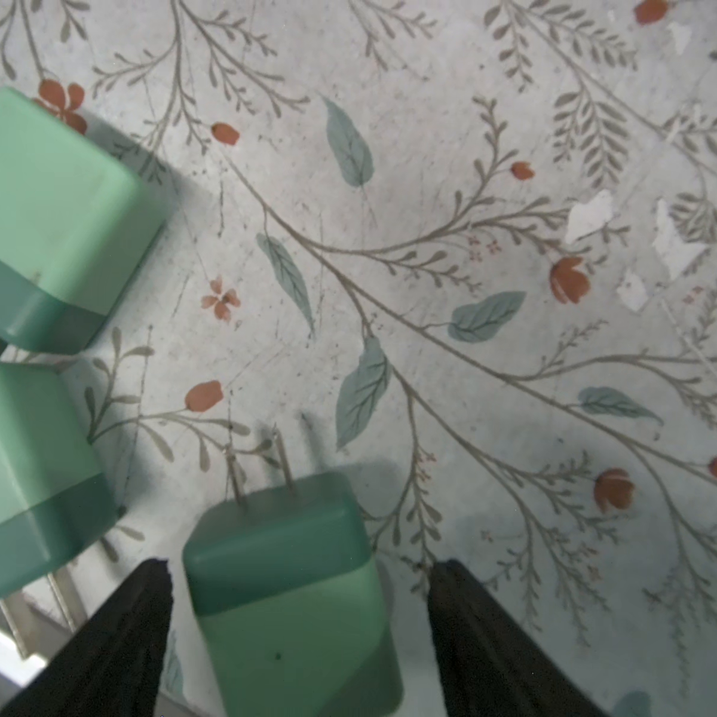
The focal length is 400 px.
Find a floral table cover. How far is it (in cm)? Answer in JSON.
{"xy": [554, 373], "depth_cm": 11.6}
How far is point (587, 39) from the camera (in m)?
0.120
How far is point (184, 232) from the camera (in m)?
0.116
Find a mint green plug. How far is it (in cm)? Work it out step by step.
Pixel: (289, 596)
Edge pixels: (201, 631), (381, 585)
Span in the image = √((381 - 201)² + (631 - 585)²) = 186 px
Physical span ≈ 3.9 cm
Depth = focal length × physical span / span in the image = 400 × 3.9 / 186 = 8.4 cm
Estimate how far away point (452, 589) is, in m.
0.085
